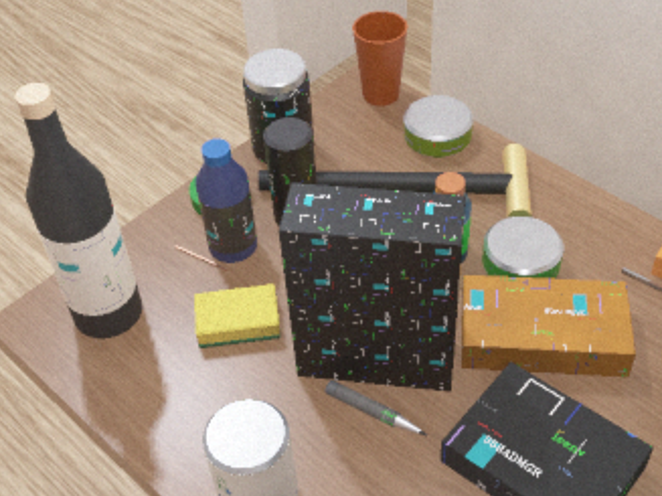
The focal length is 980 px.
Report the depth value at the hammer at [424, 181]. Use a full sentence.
The photo places the hammer at [424, 181] at a depth of 1148 millimeters.
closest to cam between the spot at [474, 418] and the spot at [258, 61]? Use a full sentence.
Between the spot at [474, 418] and the spot at [258, 61], the one more in the foreground is the spot at [474, 418].
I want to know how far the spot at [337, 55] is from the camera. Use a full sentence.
The photo places the spot at [337, 55] at a depth of 2326 millimeters.
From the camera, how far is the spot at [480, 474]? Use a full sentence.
From the viewpoint of this photo, the spot at [480, 474] is 886 millimeters away.
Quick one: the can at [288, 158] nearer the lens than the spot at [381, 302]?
no
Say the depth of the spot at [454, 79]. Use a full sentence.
Measured from the camera, the spot at [454, 79] is 1489 millimeters away.
